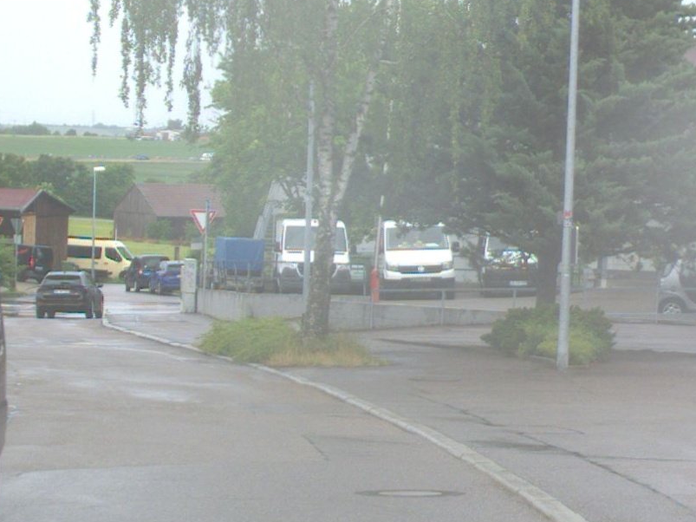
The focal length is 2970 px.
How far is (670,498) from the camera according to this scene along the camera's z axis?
1962cm

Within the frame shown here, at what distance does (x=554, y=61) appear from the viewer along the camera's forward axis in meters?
50.1

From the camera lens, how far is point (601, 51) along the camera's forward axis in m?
45.1

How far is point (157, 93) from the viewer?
157 feet

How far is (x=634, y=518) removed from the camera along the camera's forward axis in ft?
59.6

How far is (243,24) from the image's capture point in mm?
47156

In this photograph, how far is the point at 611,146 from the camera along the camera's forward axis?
4965 cm

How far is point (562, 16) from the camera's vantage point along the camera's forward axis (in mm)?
50478
